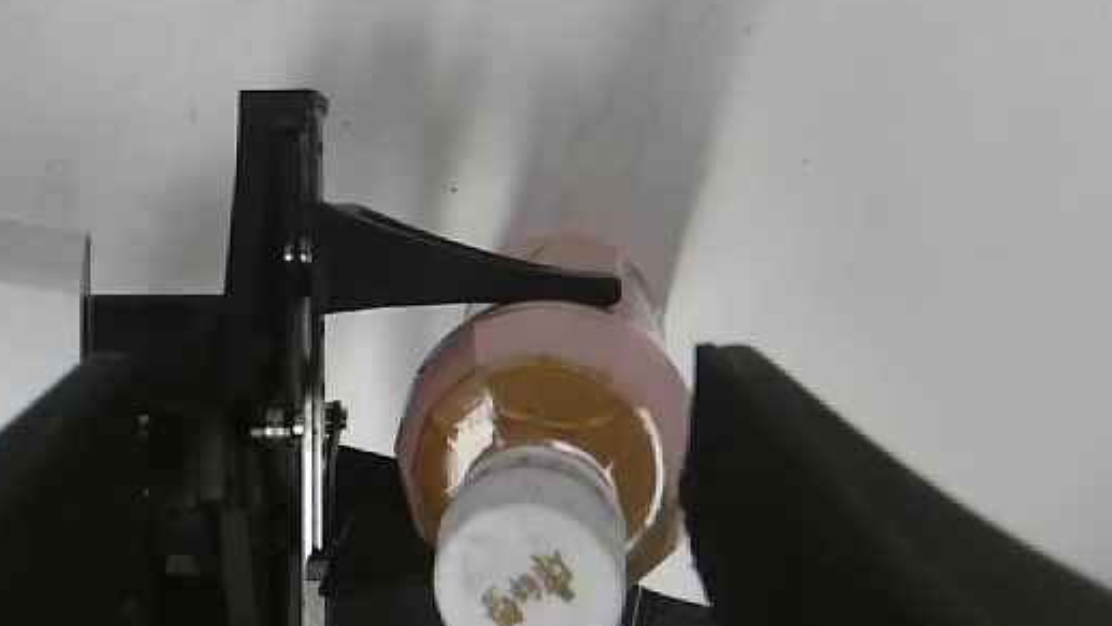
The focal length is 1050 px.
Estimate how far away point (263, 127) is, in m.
0.25
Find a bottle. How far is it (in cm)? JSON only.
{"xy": [540, 444], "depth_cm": 18.5}
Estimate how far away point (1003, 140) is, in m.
0.35
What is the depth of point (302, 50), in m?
0.39
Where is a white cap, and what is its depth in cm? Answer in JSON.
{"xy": [532, 536], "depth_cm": 16.1}
